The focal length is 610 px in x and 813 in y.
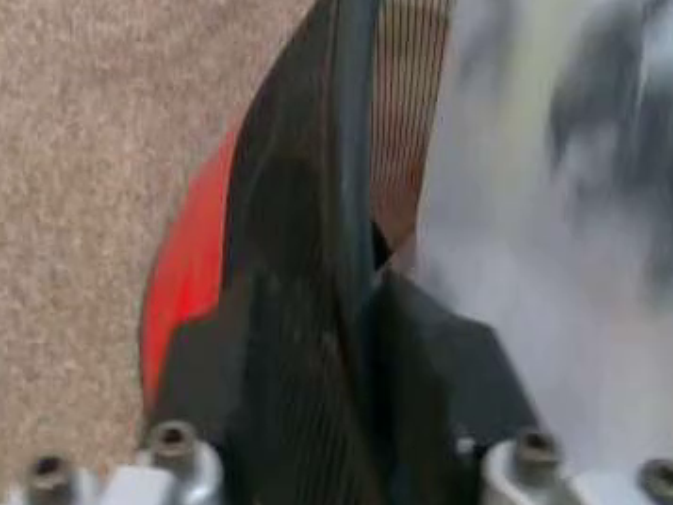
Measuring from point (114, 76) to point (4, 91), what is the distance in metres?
0.06

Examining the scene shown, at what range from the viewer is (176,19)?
39.3cm

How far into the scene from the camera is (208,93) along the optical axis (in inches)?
15.67

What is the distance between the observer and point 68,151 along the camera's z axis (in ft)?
1.13

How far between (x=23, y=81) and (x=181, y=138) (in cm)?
9.4

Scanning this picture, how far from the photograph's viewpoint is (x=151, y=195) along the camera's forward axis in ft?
1.21

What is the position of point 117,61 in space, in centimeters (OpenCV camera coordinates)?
(-13.1, -8.6, 36.7)

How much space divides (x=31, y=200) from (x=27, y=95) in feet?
0.15

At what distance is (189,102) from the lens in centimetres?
39.0

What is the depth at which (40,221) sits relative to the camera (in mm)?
329

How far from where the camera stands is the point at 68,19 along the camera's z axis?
13.96 inches

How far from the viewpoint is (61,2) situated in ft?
1.16

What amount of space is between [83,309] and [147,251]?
46 mm

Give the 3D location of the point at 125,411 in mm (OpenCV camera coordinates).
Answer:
(-120, 68, 339)

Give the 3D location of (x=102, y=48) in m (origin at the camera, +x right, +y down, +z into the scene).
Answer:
(-0.139, -0.091, 0.363)

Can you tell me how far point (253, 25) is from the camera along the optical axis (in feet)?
1.39
